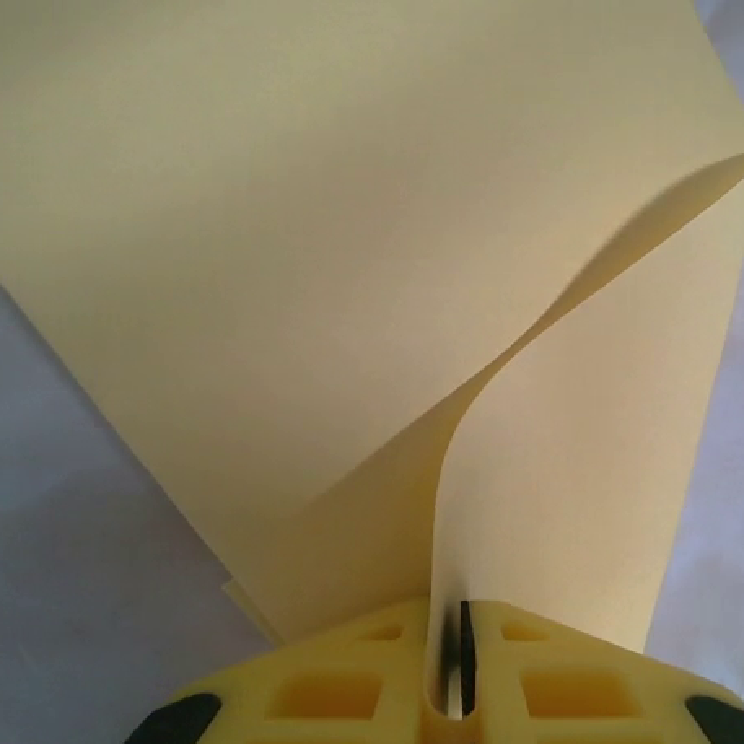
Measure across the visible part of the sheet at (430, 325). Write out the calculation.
Actual size ≈ 9.7 cm
Edges: (35, 325), (726, 325)
Size in pixels = 726 − 35 = 691 px
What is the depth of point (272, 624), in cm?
8.5
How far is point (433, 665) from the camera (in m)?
0.080
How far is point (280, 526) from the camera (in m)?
0.083
